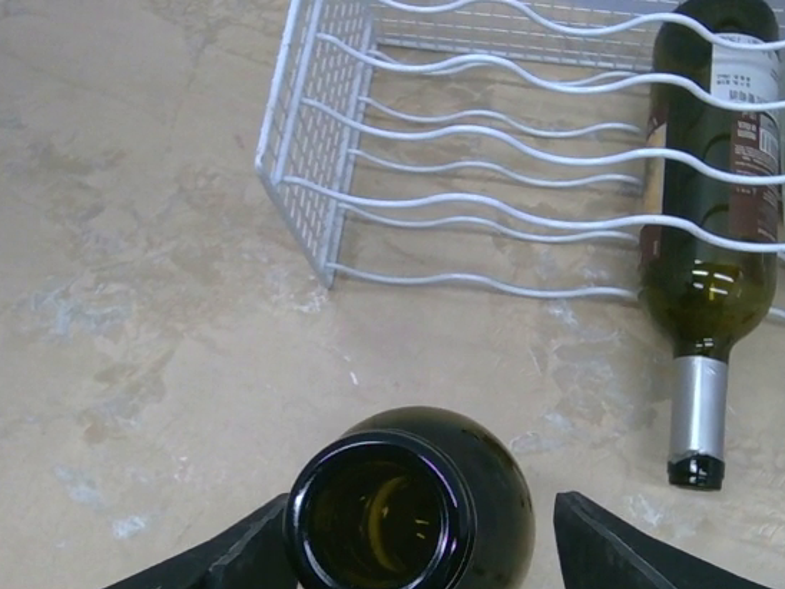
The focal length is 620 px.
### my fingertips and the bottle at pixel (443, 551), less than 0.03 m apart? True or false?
false

